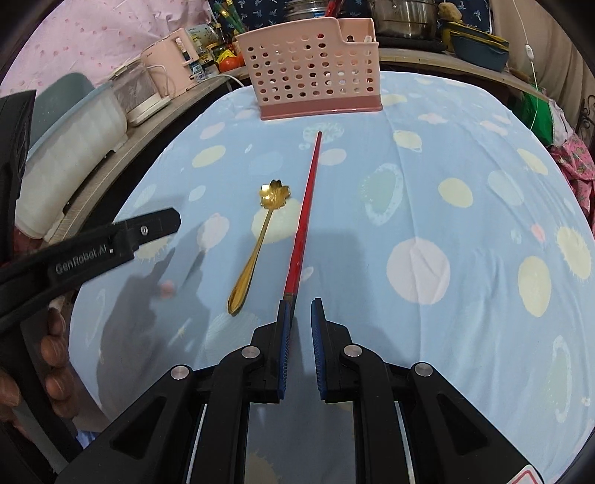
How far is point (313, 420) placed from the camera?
10.3cm

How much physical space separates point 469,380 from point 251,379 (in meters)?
0.122

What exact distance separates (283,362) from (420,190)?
0.568 feet

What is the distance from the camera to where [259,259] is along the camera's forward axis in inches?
6.75

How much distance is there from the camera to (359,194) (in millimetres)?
185

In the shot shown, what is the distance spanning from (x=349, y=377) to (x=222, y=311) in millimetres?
112

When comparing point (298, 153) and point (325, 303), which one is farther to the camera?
point (298, 153)

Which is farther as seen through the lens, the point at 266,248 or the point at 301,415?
the point at 266,248

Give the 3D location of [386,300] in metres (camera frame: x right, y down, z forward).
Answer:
(0.054, 0.031, 0.133)

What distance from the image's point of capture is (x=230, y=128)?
12.72 inches

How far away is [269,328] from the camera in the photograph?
96 millimetres

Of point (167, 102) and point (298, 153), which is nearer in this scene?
point (298, 153)

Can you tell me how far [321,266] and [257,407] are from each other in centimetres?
10.1

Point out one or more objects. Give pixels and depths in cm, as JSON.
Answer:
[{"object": "pink perforated utensil basket", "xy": [312, 80], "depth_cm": 24.8}, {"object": "gold flower-bowl spoon", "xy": [257, 249], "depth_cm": 17.7}, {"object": "red chopstick", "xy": [306, 212], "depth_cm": 18.5}]

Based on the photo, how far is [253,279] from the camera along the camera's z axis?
163 millimetres

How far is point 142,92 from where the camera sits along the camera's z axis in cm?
46.0

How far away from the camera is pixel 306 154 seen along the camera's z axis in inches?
9.13

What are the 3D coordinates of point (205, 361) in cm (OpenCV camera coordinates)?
(-6.4, 7.5, 13.5)
